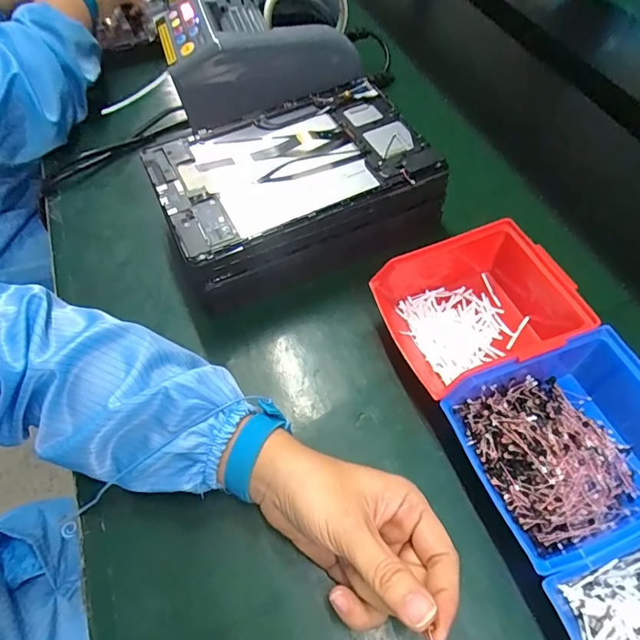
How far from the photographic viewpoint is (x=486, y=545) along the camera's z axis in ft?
1.058

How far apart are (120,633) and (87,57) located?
2.022 ft

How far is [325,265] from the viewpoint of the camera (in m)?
0.421

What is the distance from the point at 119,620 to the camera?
0.301 meters

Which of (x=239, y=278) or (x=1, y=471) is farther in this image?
(x=1, y=471)

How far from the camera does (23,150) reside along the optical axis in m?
0.538

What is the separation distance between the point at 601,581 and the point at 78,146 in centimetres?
64.9

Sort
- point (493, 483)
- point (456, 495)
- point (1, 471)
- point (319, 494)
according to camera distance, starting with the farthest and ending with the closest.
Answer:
point (1, 471), point (456, 495), point (493, 483), point (319, 494)

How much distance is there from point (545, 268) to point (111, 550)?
387mm

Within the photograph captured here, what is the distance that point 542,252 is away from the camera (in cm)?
37.4

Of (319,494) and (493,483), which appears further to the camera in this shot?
(493,483)

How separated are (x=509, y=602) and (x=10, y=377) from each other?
36.2cm

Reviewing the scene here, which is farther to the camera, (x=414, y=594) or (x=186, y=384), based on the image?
(x=186, y=384)

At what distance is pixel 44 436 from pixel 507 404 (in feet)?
1.082

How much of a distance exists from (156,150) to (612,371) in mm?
428

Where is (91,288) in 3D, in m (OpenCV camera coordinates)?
(-0.224, -0.031, 0.452)

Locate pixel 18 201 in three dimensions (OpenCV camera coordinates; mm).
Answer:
(-419, -165, 639)

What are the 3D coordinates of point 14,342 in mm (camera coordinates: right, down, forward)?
(-212, 16, 318)

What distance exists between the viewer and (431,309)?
0.413 metres

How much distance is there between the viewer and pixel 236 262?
377mm

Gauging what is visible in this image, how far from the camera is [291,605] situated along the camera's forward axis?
0.991 feet

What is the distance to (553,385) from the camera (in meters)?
0.341

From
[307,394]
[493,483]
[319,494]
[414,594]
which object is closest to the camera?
[414,594]
